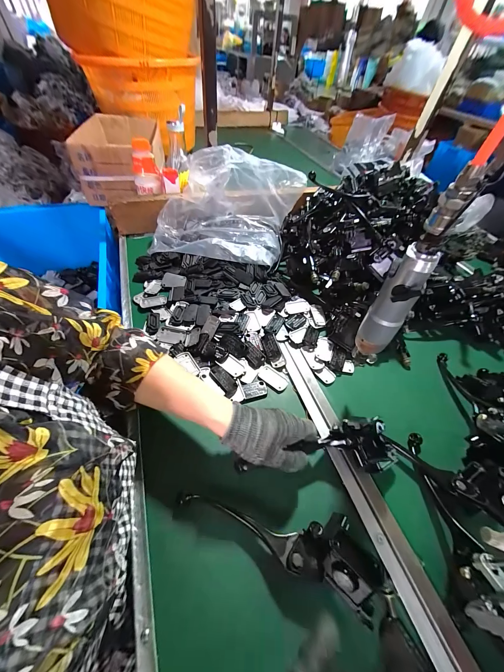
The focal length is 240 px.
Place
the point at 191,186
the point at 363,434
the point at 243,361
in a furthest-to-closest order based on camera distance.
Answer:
the point at 191,186, the point at 243,361, the point at 363,434

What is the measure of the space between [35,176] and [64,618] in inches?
95.60

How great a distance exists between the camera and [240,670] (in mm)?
224

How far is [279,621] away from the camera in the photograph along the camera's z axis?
0.25 m

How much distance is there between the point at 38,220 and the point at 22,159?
58.28 inches

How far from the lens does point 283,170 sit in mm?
596

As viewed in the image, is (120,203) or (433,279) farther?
(120,203)

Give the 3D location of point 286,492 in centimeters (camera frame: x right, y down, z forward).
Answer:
(4.5, 20.4, 31.5)

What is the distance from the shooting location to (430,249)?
22.3 cm

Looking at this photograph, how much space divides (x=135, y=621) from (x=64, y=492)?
0.18 m

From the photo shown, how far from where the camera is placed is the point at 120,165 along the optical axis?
2.257 feet

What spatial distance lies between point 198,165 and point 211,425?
1.750 ft

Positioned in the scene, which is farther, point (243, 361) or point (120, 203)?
point (120, 203)

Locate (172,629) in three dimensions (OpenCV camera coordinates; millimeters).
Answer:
(-78, 291, 240)

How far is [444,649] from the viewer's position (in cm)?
24.4

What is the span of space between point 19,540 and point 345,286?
21.24 inches

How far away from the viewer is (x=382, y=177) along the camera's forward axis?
63.2cm

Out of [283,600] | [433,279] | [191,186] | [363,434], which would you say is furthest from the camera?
[191,186]

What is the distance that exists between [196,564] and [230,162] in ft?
2.14

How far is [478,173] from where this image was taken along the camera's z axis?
0.18 metres

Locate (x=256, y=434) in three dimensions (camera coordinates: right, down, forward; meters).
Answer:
(0.005, 0.110, 0.272)

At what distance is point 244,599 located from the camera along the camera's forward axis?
0.26 m

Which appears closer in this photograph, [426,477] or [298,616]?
[298,616]
